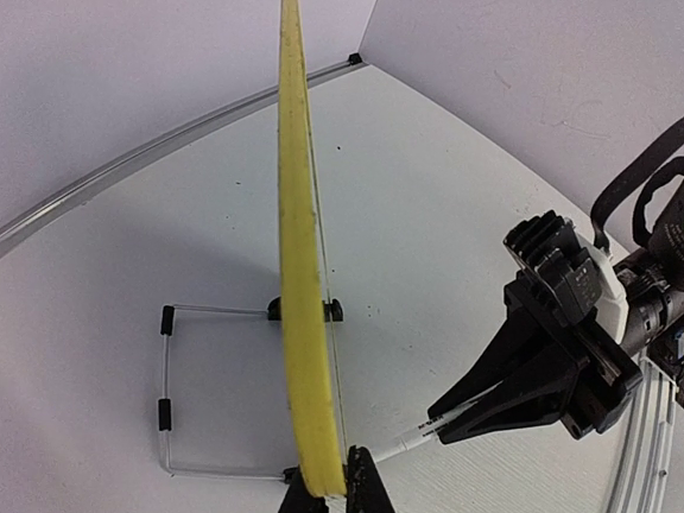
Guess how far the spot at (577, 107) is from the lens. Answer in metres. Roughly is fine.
0.62 metres
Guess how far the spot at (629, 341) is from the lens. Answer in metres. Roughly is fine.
0.19 metres
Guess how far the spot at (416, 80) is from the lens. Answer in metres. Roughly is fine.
0.80 metres
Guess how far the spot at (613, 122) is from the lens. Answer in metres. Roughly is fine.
0.59 metres
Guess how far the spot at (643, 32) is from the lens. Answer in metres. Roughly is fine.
0.47 metres
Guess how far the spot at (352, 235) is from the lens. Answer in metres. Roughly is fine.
0.48 metres
